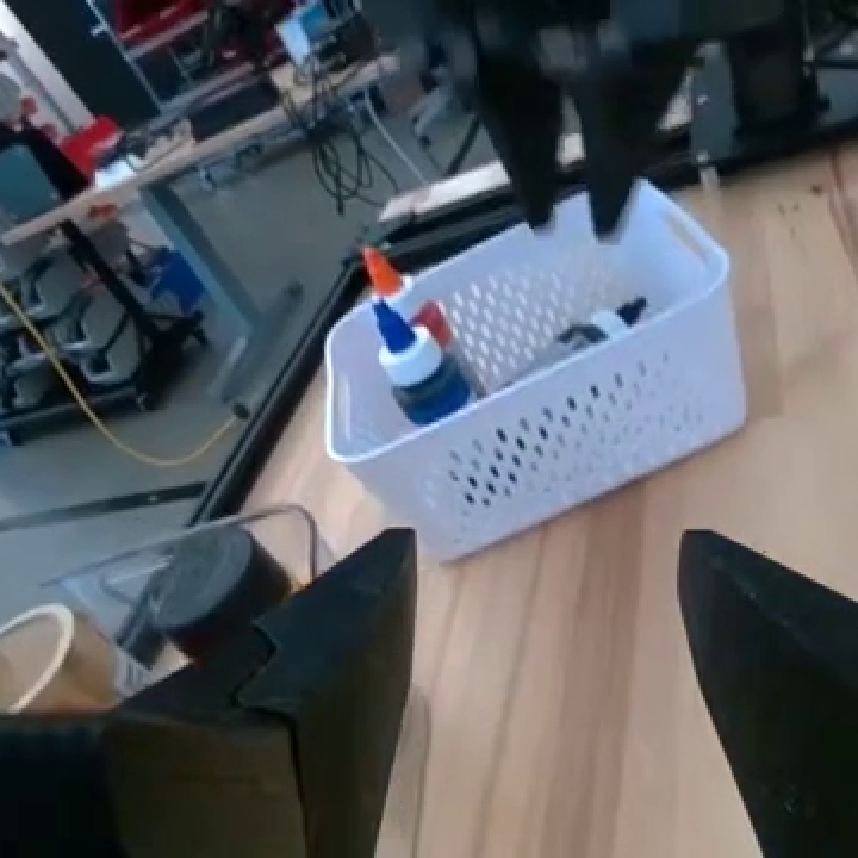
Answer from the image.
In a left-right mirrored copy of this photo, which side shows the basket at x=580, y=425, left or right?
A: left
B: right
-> A
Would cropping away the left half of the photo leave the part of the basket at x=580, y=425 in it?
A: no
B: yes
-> B
